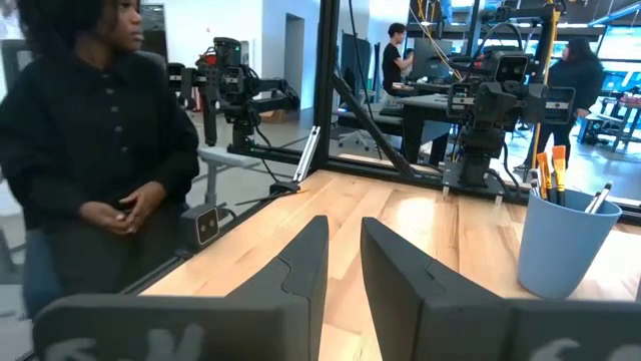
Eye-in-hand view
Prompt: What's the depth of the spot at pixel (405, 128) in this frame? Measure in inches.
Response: 50.0

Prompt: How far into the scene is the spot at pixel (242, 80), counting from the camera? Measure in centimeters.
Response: 77.8

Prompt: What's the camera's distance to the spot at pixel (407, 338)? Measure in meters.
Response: 0.068

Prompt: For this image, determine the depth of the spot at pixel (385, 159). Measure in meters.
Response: 0.885

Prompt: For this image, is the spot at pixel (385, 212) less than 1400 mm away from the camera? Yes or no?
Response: Yes

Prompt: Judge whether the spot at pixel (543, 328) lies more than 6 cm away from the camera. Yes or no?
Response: No

